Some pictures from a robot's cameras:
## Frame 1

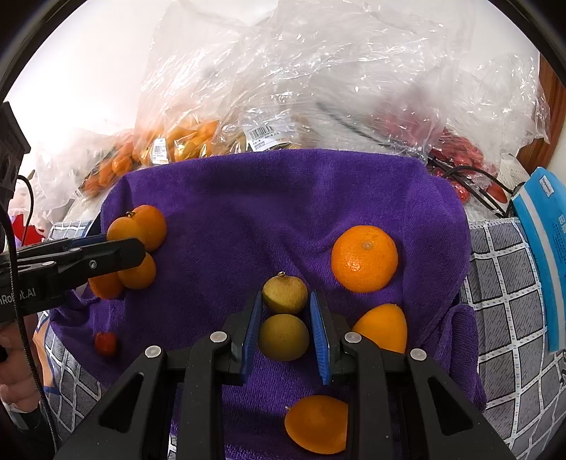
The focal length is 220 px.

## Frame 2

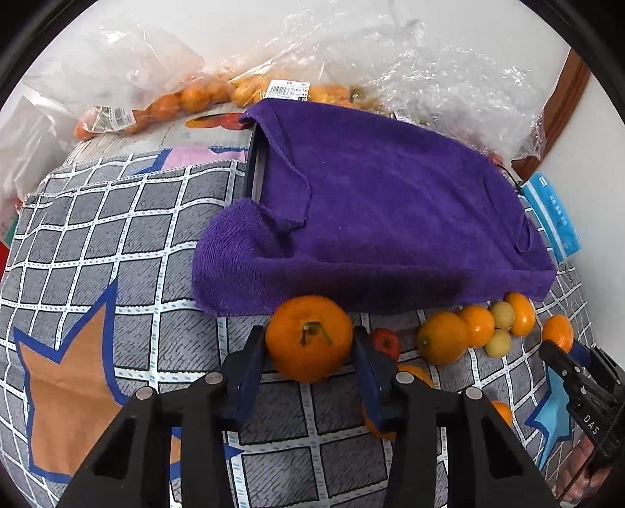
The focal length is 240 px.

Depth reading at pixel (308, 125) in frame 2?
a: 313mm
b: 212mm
b

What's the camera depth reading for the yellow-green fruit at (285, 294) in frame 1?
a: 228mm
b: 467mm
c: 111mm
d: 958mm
c

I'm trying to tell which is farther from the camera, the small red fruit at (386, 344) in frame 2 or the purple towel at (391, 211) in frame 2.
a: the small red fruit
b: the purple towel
b

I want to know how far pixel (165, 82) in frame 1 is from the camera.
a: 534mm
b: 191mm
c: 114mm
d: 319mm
b

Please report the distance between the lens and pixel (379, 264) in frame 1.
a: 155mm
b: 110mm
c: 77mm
b

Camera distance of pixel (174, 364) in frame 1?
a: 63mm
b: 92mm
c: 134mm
a

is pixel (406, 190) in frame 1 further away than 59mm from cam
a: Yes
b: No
a

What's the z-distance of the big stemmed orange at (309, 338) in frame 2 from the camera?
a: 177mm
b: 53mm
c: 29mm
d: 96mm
d

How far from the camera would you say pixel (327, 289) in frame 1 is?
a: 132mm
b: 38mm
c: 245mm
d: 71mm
a

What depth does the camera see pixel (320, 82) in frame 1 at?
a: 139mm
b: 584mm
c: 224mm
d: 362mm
a

